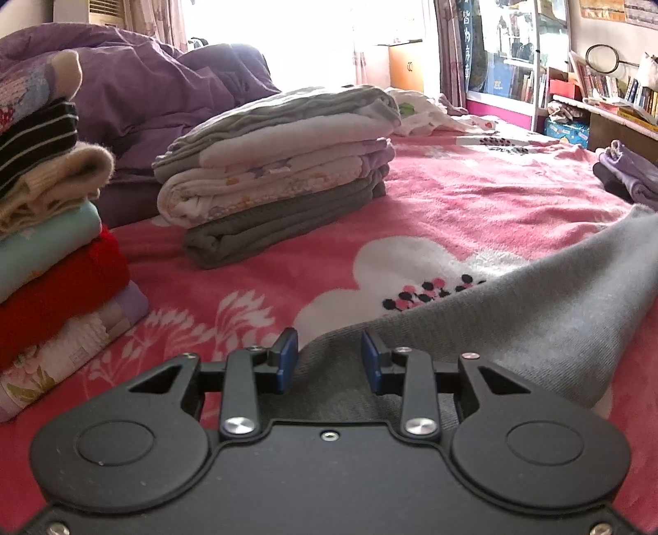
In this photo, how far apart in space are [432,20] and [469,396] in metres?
2.344

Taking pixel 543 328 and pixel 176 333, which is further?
pixel 176 333

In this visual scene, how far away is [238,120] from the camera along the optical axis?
9.79 inches

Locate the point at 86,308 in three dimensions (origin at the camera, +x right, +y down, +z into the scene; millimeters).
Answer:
(-193, 33, 184)

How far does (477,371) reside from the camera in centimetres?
8.4

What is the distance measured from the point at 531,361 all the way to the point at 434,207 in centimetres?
21.1

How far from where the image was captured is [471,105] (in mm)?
1761

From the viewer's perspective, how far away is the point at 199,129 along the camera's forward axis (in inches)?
9.78

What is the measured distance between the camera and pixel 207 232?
0.888ft

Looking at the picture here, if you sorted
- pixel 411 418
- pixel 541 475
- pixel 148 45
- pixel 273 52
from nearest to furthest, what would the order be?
pixel 541 475, pixel 411 418, pixel 148 45, pixel 273 52

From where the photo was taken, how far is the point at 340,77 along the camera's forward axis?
2.772 m

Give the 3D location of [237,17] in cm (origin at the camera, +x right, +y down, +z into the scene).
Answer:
(-91.1, -242.3, 215.8)

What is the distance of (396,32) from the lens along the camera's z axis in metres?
2.466

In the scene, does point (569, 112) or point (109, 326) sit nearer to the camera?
point (109, 326)

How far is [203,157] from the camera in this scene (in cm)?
24.6

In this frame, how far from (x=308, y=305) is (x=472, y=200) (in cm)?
23.9

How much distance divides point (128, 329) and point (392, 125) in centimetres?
31.1

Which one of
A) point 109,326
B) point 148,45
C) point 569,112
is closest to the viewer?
point 109,326

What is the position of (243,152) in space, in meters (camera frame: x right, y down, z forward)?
(-0.077, -0.101, 0.252)

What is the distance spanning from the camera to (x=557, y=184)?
0.373 meters

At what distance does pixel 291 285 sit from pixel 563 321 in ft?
0.683

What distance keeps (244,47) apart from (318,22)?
275.0cm
